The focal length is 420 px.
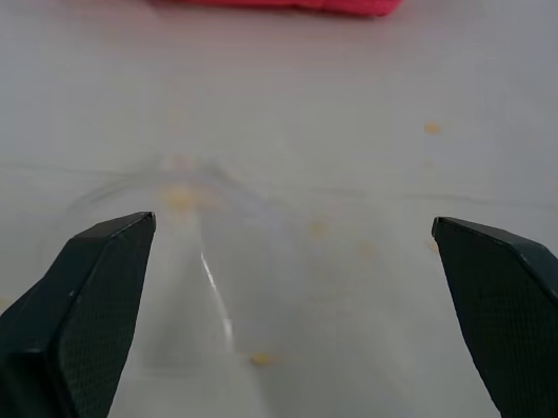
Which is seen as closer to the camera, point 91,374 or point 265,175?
point 91,374

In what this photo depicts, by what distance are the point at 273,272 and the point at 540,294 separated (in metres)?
0.093

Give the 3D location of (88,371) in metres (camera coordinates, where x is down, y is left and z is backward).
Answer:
(0.026, 0.030, -0.064)

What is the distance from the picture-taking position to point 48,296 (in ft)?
0.204

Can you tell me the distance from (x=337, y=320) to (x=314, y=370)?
0.060 ft

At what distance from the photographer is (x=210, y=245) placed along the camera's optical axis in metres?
0.152

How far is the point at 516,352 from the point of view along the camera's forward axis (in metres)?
0.072

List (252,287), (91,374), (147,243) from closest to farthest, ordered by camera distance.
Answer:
(91,374), (147,243), (252,287)

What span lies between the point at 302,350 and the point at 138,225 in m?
0.068

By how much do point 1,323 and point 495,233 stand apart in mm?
89

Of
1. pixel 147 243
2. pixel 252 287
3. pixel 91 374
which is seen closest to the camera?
pixel 91 374

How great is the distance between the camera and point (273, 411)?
11.7cm

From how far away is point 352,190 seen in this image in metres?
0.177

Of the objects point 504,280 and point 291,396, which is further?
point 291,396

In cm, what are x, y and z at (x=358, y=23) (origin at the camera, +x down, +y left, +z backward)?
(-11.7, -5.0, -25.9)

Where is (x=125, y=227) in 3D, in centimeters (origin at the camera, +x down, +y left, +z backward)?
(0.4, 3.1, -8.2)

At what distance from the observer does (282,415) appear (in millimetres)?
117

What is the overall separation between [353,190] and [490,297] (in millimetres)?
101

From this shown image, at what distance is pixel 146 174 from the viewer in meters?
0.170

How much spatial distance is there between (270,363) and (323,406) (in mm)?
20

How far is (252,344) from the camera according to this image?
5.09 inches

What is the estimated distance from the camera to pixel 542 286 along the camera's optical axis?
0.067 meters

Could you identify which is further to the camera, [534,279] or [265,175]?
[265,175]
